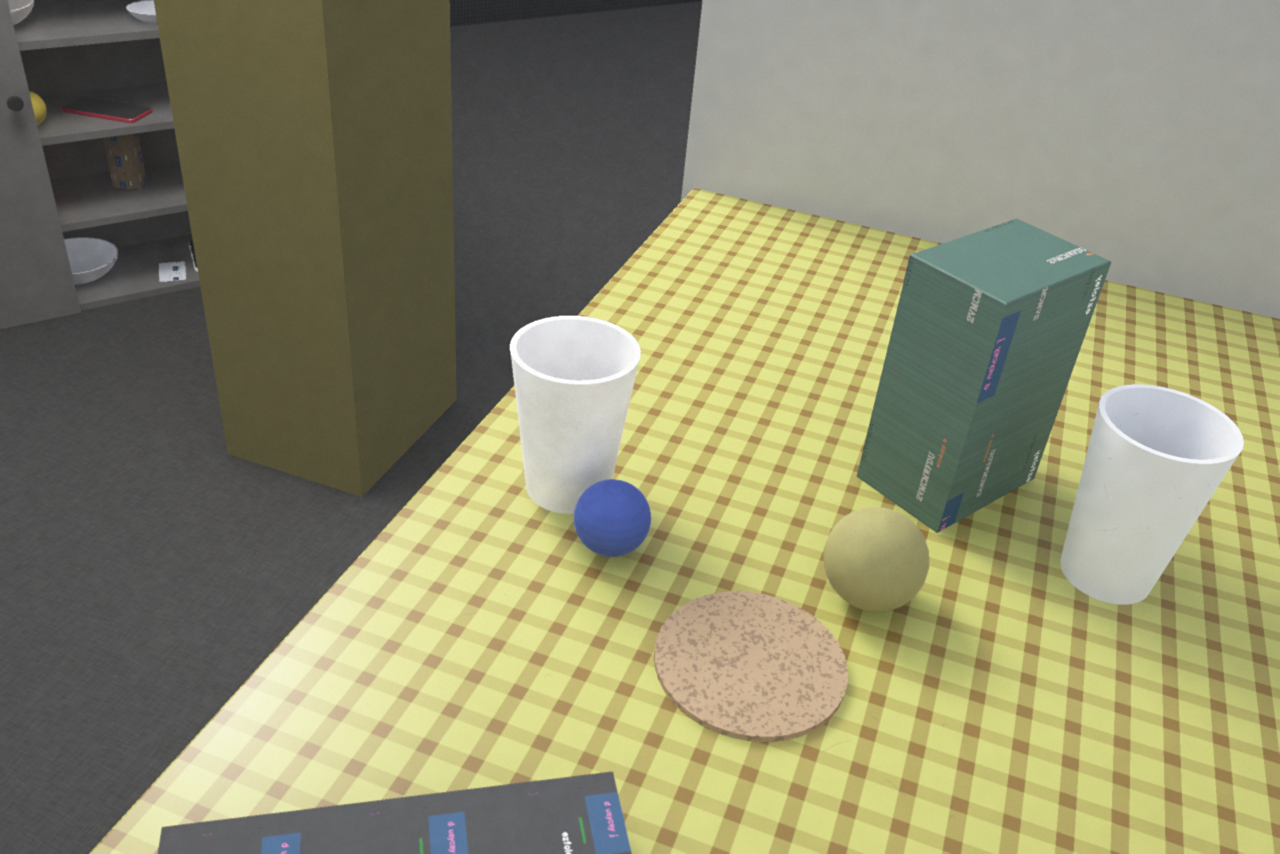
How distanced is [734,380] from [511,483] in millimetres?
195

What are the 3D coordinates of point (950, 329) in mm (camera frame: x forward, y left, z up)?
(606, -168, 53)

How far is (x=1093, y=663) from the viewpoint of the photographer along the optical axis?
0.58 m

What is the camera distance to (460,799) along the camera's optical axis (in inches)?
17.79

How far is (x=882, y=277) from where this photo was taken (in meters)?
0.93

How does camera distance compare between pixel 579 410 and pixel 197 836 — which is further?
pixel 579 410

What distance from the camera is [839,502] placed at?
2.225ft

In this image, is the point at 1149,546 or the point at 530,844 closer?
the point at 530,844

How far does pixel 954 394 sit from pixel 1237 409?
0.32 m

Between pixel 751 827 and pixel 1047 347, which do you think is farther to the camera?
pixel 1047 347

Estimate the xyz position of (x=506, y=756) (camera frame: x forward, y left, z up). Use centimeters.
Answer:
(50.6, 6.0, -14.9)

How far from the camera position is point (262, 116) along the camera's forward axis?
155.3cm

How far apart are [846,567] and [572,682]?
152 mm

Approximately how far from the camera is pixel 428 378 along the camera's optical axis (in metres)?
2.01

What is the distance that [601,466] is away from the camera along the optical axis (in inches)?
24.94

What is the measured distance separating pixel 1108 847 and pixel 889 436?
25.7 cm

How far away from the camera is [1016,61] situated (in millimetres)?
898
